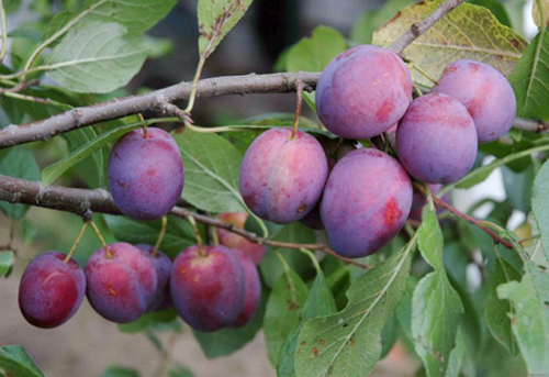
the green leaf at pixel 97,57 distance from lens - 56 cm.
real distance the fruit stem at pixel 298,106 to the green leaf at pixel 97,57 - 19 cm.
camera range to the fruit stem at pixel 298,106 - 41 cm.
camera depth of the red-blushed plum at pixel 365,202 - 40 cm.
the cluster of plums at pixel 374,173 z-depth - 40 cm.
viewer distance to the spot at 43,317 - 48 cm.
